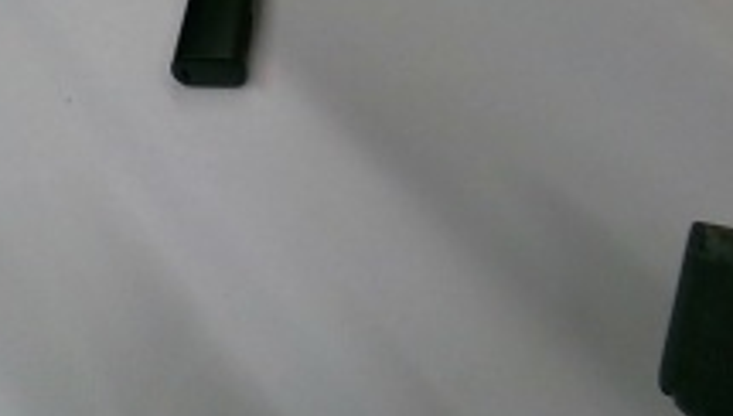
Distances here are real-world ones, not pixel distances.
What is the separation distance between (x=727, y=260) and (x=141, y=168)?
12.2 centimetres

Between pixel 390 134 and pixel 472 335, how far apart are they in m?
0.050

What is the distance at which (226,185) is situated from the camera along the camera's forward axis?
166 mm

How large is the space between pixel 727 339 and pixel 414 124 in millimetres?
98

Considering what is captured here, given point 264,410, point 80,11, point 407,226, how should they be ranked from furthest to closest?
point 80,11, point 407,226, point 264,410

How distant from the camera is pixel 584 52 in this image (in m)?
0.188

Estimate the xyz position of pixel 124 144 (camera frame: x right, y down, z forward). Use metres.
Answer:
(-0.058, -0.015, 0.171)

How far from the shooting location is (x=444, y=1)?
0.643 ft

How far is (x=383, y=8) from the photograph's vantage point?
194 millimetres

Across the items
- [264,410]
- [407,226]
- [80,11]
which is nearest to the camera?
[264,410]

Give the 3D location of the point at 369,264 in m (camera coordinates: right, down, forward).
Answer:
(0.000, 0.012, 0.158)

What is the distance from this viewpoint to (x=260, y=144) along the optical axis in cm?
17.2

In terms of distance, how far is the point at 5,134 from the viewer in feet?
0.563

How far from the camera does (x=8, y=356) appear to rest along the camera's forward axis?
144 millimetres

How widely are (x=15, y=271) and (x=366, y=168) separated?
0.268ft

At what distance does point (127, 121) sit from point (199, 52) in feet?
0.080

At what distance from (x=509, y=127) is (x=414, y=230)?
0.035 meters

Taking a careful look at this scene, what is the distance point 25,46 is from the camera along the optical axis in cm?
18.6

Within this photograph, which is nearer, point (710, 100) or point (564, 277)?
point (564, 277)

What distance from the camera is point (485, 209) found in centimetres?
16.5

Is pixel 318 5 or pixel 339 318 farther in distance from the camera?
pixel 318 5

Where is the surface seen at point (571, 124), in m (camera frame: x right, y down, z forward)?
(0.045, -0.019, 0.177)
